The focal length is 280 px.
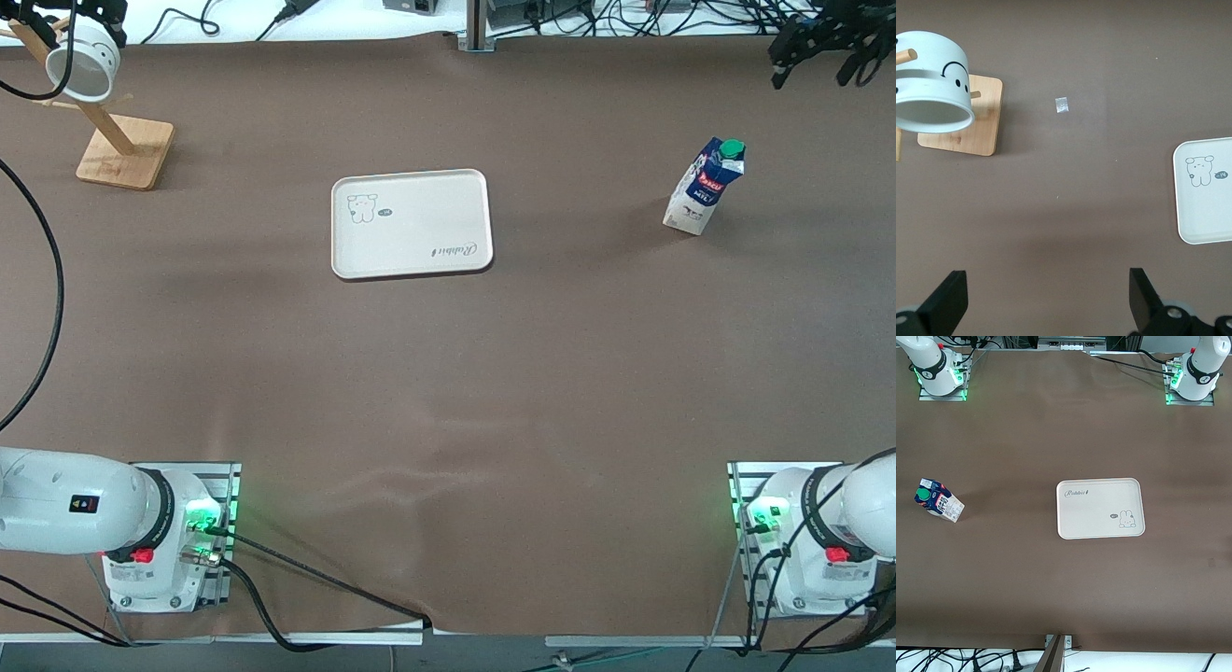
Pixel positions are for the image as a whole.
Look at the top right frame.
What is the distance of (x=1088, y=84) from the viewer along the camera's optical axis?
1.862 feet

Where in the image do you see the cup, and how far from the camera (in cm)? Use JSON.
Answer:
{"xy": [936, 77], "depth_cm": 28.8}

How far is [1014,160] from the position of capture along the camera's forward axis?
0.580 meters

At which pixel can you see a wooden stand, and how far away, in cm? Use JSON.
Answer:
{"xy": [898, 59], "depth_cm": 24.7}

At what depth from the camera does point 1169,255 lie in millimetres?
585

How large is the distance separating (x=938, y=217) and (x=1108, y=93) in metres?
0.446

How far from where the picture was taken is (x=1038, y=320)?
1.967 feet

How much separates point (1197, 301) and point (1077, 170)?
38.7cm

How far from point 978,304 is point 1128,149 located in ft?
1.543

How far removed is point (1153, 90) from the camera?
566 millimetres

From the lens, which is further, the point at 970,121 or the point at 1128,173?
the point at 1128,173

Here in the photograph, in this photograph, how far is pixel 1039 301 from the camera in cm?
59.7

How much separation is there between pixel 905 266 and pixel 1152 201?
552mm

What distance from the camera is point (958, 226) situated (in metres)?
0.590

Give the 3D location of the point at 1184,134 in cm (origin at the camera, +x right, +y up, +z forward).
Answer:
(25.2, 7.0, 56.9)

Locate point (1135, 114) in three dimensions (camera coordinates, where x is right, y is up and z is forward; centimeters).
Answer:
(14.9, 11.0, 56.9)

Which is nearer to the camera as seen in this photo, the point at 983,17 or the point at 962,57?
the point at 962,57

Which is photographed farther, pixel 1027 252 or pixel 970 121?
pixel 1027 252

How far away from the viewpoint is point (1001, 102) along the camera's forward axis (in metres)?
0.573

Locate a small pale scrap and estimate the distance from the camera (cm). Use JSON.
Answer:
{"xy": [1063, 104], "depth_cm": 57.1}
